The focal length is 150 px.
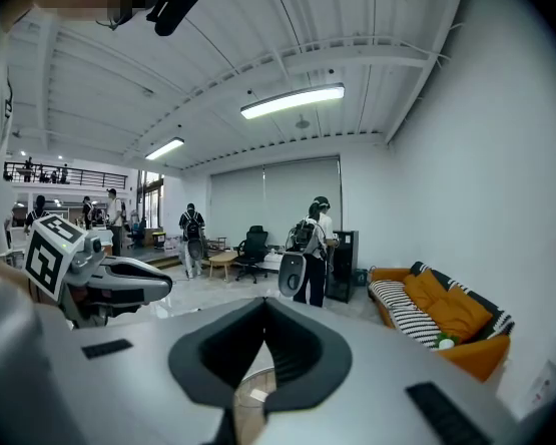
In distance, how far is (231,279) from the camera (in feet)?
10.029

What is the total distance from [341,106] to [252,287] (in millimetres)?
3454

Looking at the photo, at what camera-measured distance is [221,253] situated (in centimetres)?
377.2

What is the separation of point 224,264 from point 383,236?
3.253m

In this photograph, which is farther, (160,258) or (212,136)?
(160,258)

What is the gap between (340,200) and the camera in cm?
319.7

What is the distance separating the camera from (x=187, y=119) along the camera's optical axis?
1923 mm

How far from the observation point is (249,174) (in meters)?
3.867

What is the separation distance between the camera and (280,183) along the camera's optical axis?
3.619 meters

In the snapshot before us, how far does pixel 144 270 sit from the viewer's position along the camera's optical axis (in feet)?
0.605

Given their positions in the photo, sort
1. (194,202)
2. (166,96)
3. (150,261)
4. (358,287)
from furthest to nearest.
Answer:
(194,202) > (150,261) > (358,287) > (166,96)

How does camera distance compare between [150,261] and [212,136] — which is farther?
[150,261]

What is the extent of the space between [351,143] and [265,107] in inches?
86.36

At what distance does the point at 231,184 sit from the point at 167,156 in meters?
1.938

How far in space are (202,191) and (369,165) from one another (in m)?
4.363

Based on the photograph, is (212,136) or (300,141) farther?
(300,141)

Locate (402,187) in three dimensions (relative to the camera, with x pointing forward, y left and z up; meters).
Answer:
(2.376, -2.299, 0.635)

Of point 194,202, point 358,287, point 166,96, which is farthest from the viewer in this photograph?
point 194,202

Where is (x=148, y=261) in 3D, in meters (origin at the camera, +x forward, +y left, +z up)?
(3.159, 3.427, -1.035)

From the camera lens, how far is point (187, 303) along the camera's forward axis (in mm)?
1930

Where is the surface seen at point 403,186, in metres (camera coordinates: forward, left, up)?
(2.338, -2.290, 0.646)

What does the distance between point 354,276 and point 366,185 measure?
1.794 m

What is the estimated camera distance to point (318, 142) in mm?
3076
